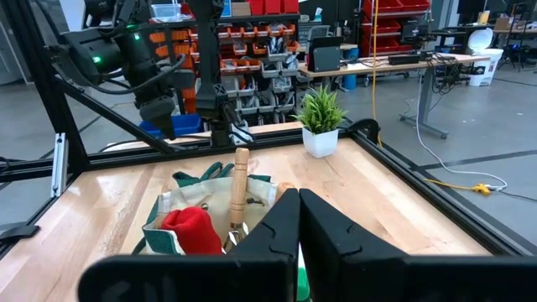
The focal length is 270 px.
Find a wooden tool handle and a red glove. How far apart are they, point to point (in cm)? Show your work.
Wooden tool handle: at (243, 152), depth ≈ 33.8 cm
Red glove: at (187, 221), depth ≈ 27.4 cm
Gap in the image plane ≈ 8.7 cm
Depth gap = 33.8 − 27.4 = 6.4 cm
Total distance = √(gap in the image plane² + depth gap²) = √(8.7² + 6.4²) = 10.8 cm
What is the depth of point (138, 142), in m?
0.812
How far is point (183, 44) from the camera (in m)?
2.480
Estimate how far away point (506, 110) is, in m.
3.450
